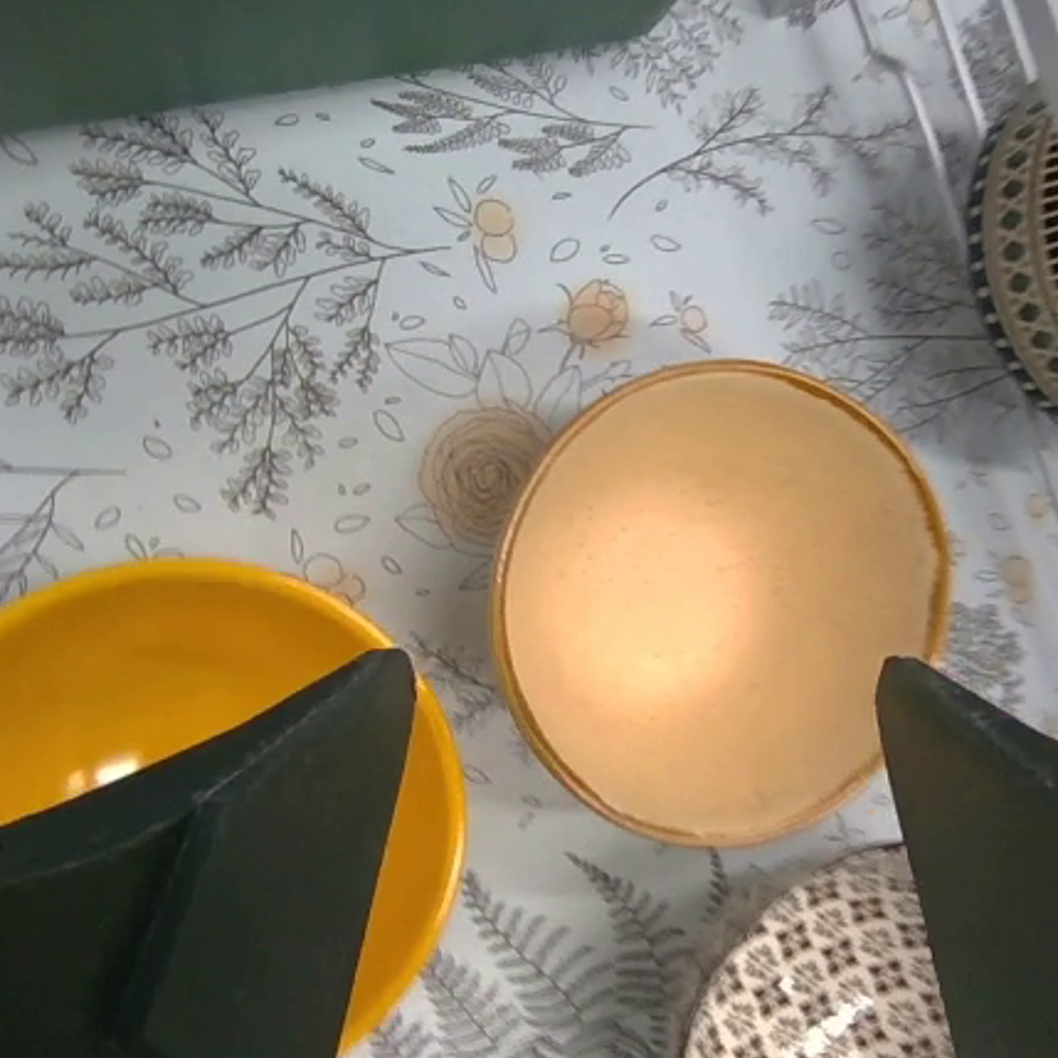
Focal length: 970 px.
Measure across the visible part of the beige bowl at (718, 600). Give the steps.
Actual size ≈ 11.1 cm
Edges: (599, 812), (830, 390)
Apparent size = √((830 - 599)² + (812 - 390)²) = 481 px
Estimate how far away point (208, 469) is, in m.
0.242
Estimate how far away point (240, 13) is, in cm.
19.5
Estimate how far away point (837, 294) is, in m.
0.302
